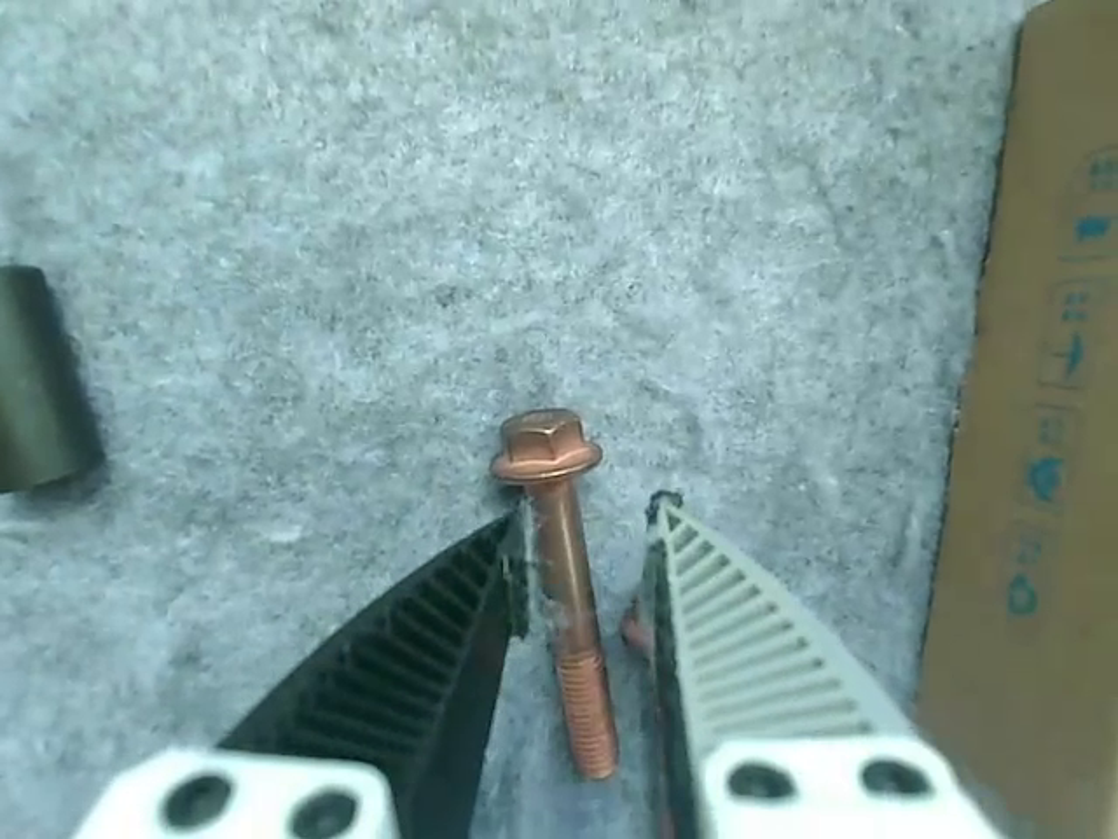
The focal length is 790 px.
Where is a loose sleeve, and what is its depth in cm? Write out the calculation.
Pixel: (37, 376)
Endpoints: (52, 292), (52, 483)
Apparent size = 483 - 292 = 191 px
True size ≈ 3.1 cm
Distance from the camera = focal length × true size / apparent size = 790 × 3.1 / 191 = 12.8 cm
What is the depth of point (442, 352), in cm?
14.8
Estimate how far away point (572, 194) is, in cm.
15.0
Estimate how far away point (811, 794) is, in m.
0.072
